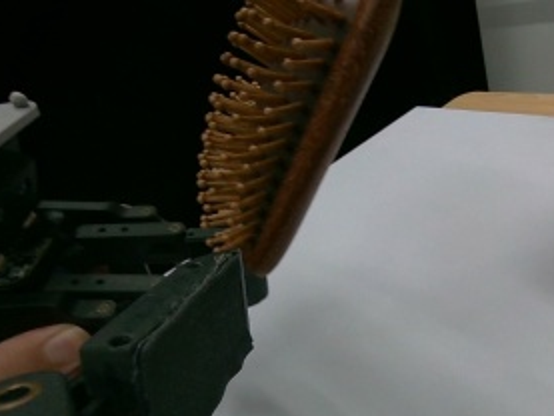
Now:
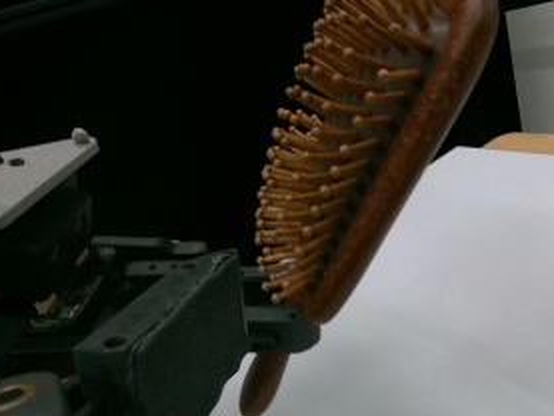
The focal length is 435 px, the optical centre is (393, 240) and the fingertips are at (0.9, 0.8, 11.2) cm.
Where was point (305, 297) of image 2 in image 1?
[245, 250]
